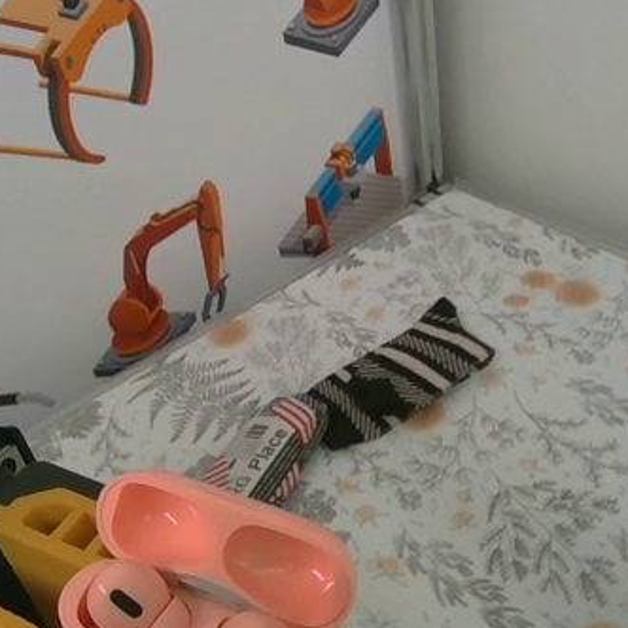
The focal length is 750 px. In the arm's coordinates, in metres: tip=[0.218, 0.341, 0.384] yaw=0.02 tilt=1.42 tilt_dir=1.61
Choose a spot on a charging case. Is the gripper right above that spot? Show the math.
Charging case: at (207, 611)
Going straight down, the gripper lands: below the image
Gap right in the image ~ -0.032 m
Gap up in the image ~ 0.034 m
Image right, in the arm's axes = (cos(yaw), sin(yaw)) = (cos(0.02), sin(0.02)) = (1.000, 0.020)
Image up, in the arm's axes = (-sin(yaw), cos(yaw)) = (-0.020, 1.000)
Move = gap right * image right + gap up * image up = -0.032 * (1.000, 0.020) + 0.034 * (-0.020, 1.000) = (-0.033, 0.033) m
Target = tip + move = (0.218, 0.341) + (-0.033, 0.033) = (0.185, 0.374) m
Distance to move = sqrt((-0.033)**2 + 0.033**2) = 0.047 m
Lined up (within 0.02 m)? 0.047 >= 0.02, so no
